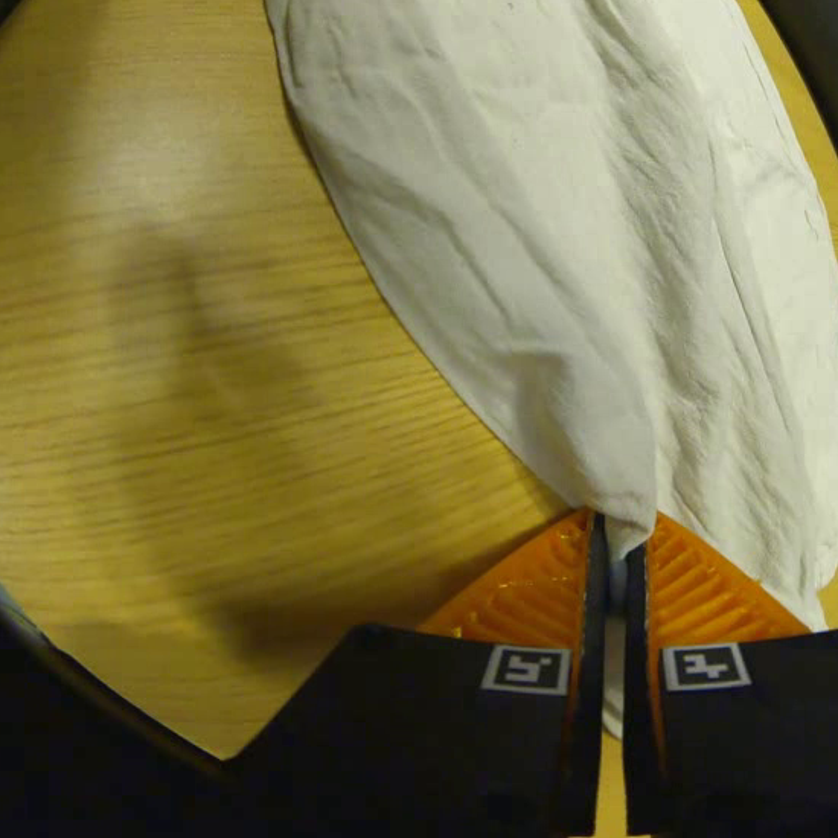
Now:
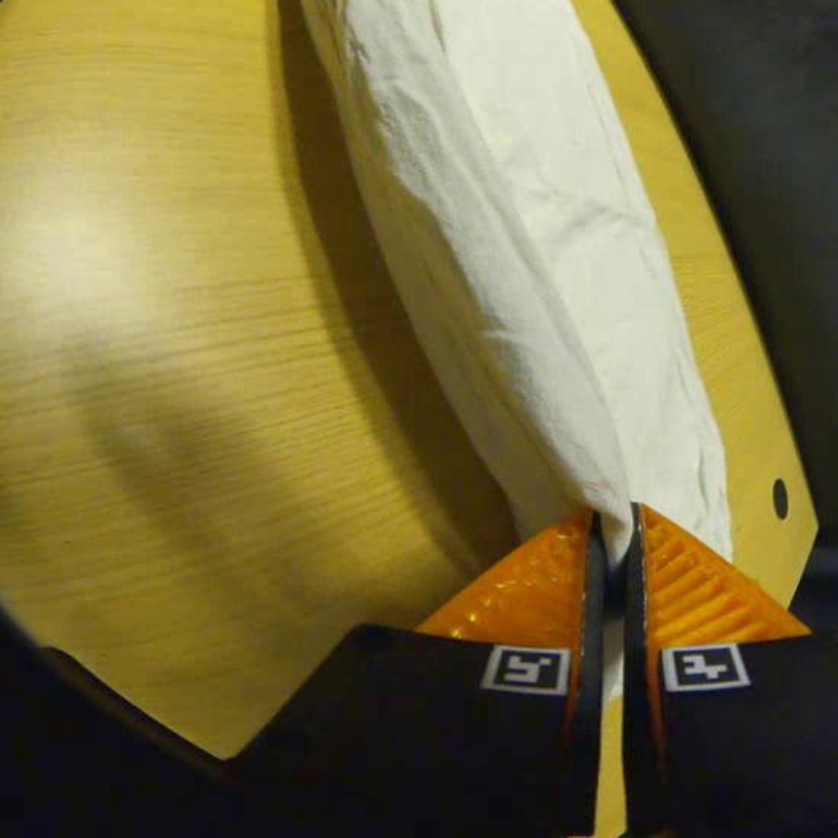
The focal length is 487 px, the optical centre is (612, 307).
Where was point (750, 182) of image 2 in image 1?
out of view
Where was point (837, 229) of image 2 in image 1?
out of view
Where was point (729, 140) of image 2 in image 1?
out of view
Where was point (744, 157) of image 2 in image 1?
out of view
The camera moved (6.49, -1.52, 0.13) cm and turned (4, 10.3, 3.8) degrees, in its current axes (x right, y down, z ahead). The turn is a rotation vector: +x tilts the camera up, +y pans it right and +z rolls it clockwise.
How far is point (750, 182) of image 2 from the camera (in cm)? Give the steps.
In image 1: out of view, so can't triangulate
Depth ~ 64.4 cm
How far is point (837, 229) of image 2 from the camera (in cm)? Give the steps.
In image 1: out of view, so can't triangulate
Depth ~ 59.6 cm
